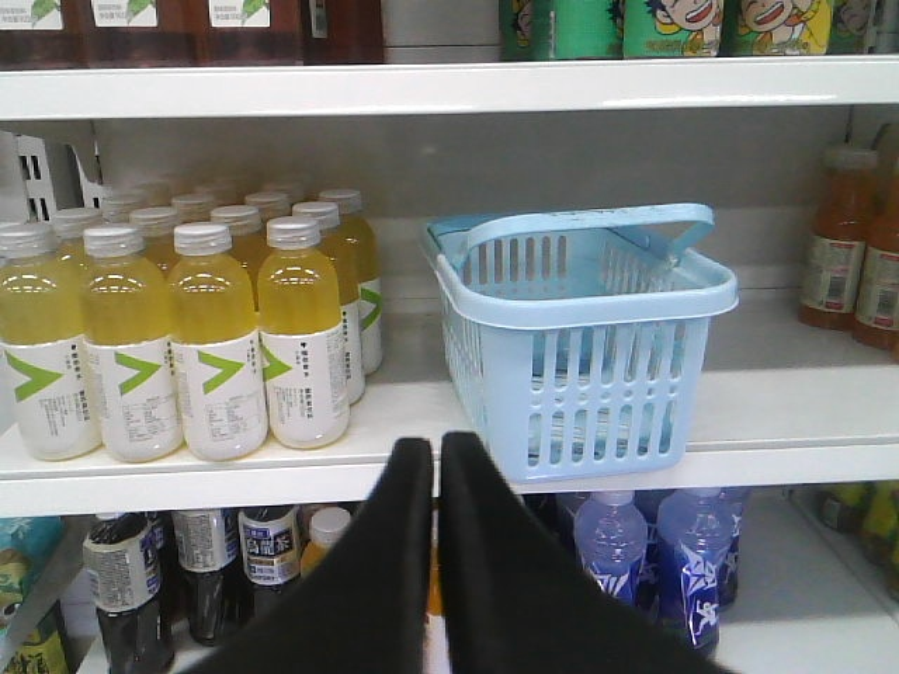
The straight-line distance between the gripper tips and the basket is thirty-seven centimetres.
